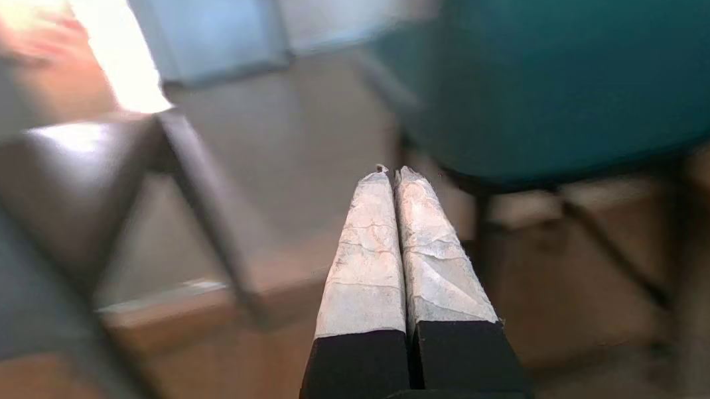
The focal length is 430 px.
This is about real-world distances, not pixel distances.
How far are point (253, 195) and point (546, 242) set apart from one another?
0.90 m

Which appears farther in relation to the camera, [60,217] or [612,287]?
[612,287]

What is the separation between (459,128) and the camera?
402 mm

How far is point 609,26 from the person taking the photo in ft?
1.02

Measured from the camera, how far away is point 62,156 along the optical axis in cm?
55.2

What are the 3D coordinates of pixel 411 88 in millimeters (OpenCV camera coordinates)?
(65, -127, 494)

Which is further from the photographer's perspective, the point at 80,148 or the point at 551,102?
the point at 80,148

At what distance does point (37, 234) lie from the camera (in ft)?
1.06

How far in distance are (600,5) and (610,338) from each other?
0.78 metres

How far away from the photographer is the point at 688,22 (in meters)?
0.32

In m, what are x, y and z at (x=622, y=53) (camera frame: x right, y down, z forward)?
(0.204, -0.111, 0.328)

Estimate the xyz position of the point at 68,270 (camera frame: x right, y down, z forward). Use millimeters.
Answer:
(-234, 58, 347)

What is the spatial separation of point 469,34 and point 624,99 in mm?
147

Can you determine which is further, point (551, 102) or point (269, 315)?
point (269, 315)

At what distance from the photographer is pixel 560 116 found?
0.37 meters

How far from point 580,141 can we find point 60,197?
53.3 cm

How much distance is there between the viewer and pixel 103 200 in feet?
1.48

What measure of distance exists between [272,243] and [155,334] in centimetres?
37.8

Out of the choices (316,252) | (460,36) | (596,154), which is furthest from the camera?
(316,252)

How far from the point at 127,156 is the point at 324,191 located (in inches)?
35.34

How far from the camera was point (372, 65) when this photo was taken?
620 millimetres

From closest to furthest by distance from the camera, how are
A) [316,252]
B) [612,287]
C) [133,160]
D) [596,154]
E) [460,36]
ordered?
[460,36] → [596,154] → [133,160] → [612,287] → [316,252]

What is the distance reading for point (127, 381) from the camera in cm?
40.0
